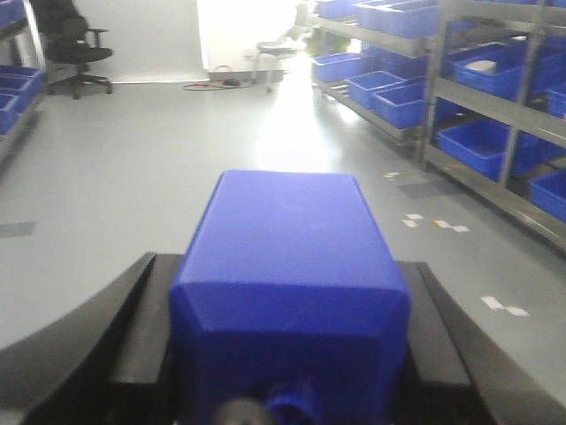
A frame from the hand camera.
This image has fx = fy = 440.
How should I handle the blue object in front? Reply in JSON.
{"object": "blue block", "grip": "hold it firmly from both sides", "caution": "lower it onto a surface before letting go"}
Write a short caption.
A gripper holds up a blue block in a room lined with shelves of blue bins.
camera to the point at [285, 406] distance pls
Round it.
Around 3 inches.
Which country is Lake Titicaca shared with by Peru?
Peru shares Lake Titicaca with Bolivia.
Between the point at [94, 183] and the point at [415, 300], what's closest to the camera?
The point at [415, 300].
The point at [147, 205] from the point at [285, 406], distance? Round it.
Around 90 inches.
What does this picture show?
A dark gripper is holding a blue object in front of a shiny grey floor, with metal shelves of blue bins and a couple of chairs in the background.
